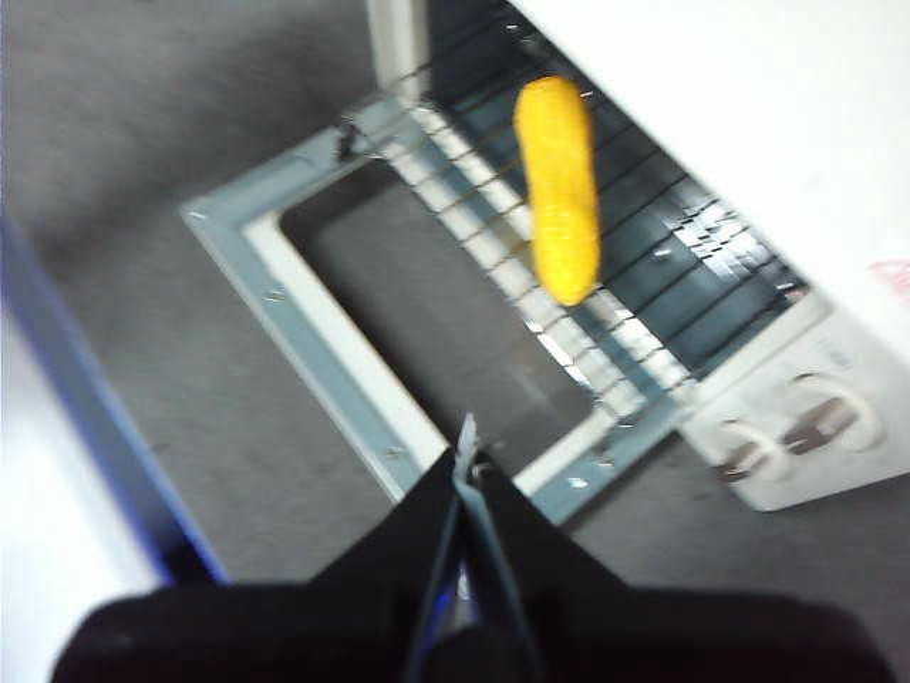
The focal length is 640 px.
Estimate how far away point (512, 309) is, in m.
0.431
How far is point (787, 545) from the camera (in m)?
0.385
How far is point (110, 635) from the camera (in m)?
0.052
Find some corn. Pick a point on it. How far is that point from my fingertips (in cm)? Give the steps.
Where the fingertips would meet: pixel (465, 463), depth: about 13.4 cm
Corn: pixel (558, 185), depth: about 33.4 cm
Forward = object depth - fingertip depth = 33.4 - 13.4 = 20.0 cm
Right of the fingertips: about 4.8 cm
Down from the fingertips: about -10.6 cm
Total distance = sqrt(forward^2 + right^2 + down^2) = sqrt(20.0^2 + 4.8^2 + (-10.6)^2) = 23.1 cm
